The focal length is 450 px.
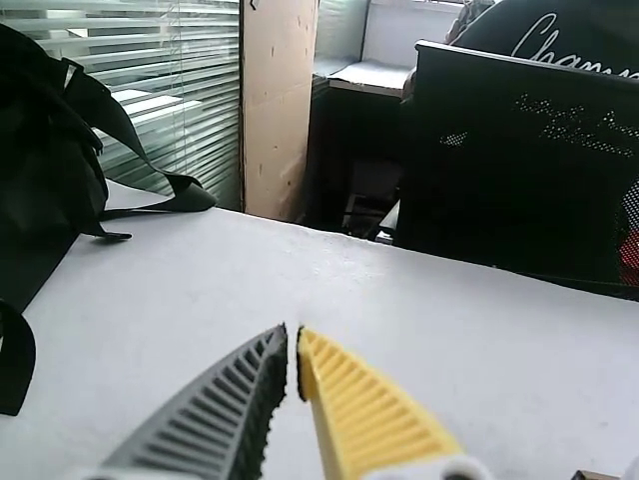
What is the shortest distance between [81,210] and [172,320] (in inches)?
6.01

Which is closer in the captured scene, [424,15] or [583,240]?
[583,240]

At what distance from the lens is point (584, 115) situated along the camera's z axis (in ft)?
1.55

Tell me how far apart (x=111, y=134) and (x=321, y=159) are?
4.179ft

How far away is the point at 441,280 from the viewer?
0.45 m

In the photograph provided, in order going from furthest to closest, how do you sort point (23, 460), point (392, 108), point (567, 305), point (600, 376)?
point (392, 108) → point (567, 305) → point (600, 376) → point (23, 460)

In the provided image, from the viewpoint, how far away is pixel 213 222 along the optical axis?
20.01 inches

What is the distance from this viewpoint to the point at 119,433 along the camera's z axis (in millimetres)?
265

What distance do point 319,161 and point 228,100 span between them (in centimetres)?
74.6

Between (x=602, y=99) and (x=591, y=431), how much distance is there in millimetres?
328

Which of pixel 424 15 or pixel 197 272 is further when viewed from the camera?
pixel 424 15

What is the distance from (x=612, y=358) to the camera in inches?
14.57

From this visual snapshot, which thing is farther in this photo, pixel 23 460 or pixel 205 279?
pixel 205 279

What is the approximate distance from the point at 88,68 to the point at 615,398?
71.2 cm

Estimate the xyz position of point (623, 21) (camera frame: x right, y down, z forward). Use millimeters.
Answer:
(458, -331, 674)

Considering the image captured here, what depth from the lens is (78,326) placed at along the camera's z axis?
0.34 m

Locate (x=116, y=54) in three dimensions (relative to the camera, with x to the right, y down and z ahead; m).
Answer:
(-0.300, -0.275, 0.668)

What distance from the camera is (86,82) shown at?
45.0cm

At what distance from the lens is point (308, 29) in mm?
1262

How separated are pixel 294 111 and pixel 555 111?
36.70 inches

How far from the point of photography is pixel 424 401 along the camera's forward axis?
0.31 metres

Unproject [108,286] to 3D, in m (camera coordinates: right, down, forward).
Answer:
(-0.181, 0.039, 0.387)

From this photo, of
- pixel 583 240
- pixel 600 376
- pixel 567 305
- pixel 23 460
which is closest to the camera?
pixel 23 460
